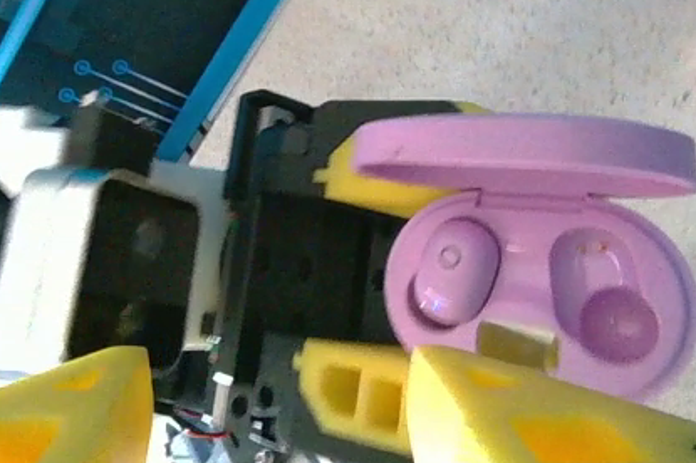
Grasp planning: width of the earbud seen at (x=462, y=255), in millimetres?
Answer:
approx. 15 millimeters
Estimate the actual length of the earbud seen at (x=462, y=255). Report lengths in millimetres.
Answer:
approx. 22 millimeters
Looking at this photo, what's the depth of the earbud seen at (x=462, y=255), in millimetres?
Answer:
approx. 135 millimeters
